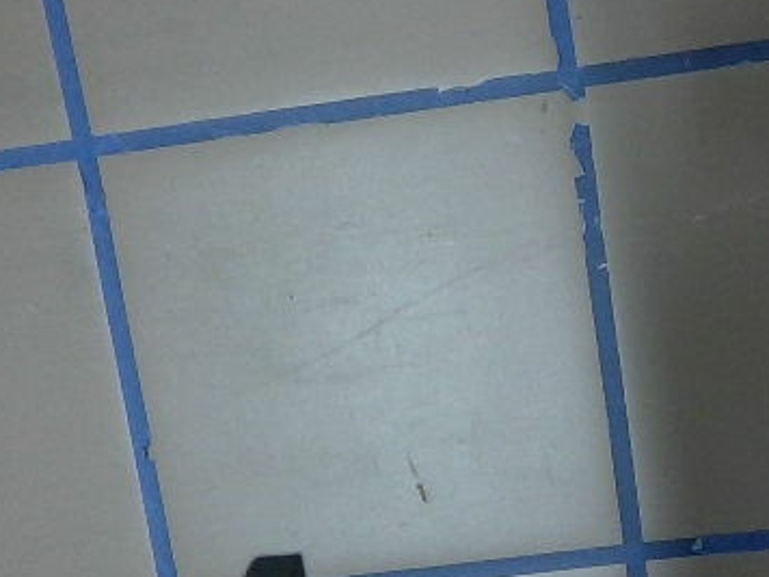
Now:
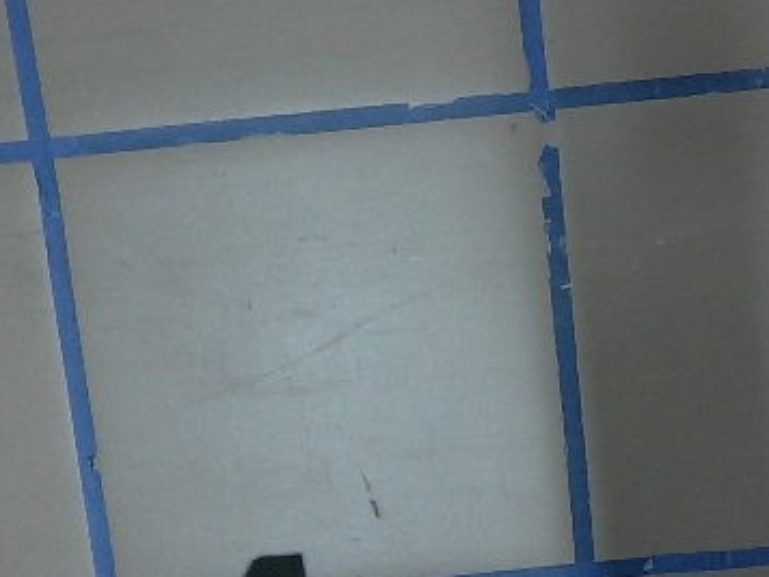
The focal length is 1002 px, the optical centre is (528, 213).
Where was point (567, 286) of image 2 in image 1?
[603, 265]
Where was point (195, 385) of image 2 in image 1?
[241, 374]
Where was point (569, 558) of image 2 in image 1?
[616, 539]
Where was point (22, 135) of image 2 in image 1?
[66, 135]
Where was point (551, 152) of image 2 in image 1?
[582, 130]
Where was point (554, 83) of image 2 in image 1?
[582, 60]
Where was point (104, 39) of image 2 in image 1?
[140, 38]
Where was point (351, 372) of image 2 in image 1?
[392, 358]
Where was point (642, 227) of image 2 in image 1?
[678, 203]
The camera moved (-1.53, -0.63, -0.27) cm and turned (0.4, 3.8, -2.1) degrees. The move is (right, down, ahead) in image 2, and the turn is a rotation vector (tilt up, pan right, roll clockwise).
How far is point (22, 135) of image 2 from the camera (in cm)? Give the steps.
In image 1: (66, 135)
Lens distortion: small
With the camera's turn undone = (66, 135) rotated by (-0.4, -3.8, 2.1) degrees = (-14, 121)
Parallax in x = -14 - 22 = -36 px
Pixels from centre = -14 - 528 = -542 px
Depth = (focal length × move right - pixels from centre × move ahead) / parallax = (1002 × (-1.53) - (-542) × (-0.27)) / (-36) = (-1533.06 - 146.34) / (-36) = -1679.4 / (-36) = 46.7 cm
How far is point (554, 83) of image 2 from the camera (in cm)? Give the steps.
In image 1: (582, 60)
Lens distortion: small
With the camera's turn undone = (582, 60) rotated by (-0.4, -3.8, 2.1) degrees = (521, 68)
Parallax in x = 521 - 554 = -33 px
Pixels from centre = 521 - 528 = -7 px
Depth = (focal length × move right - pixels from centre × move ahead) / parallax = (1002 × (-1.53) - (-7) × (-0.27)) / (-33) = (-1533.06 - 1.89) / (-33) = -1534.95 / (-33) = 46.5 cm
